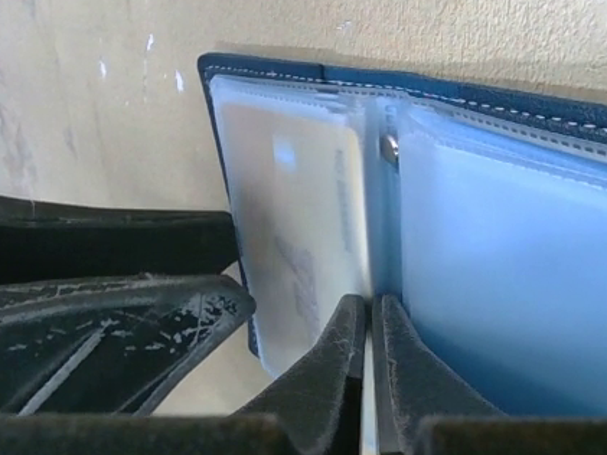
direct distance pixel (464, 255)–pixel (434, 331) (meters)	0.023
pixel (2, 10) or pixel (449, 235) in front	pixel (449, 235)
pixel (464, 255) range from camera (meters)	0.114
camera-to-pixel (235, 399) distance (meters)	0.270
